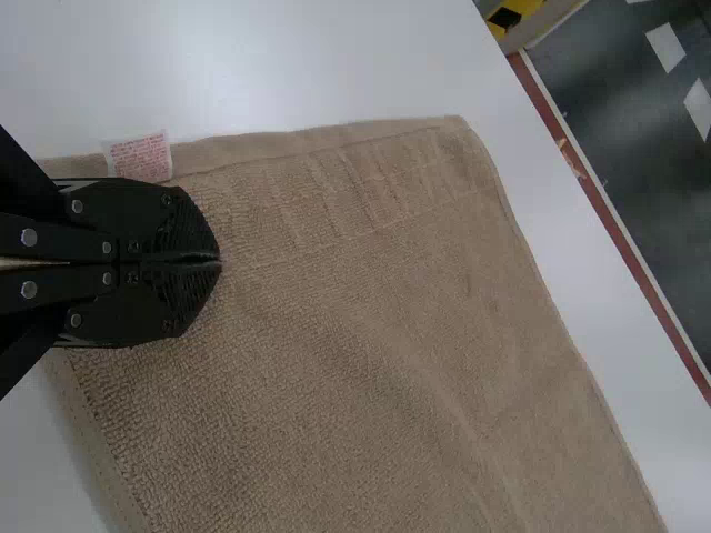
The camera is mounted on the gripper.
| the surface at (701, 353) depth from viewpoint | 8.6 ft |
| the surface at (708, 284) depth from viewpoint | 10.0 ft |
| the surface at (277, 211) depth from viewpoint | 0.7 ft |
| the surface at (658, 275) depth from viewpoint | 8.5 ft |
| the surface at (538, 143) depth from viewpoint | 1.3 ft |
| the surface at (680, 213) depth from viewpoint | 10.3 ft |
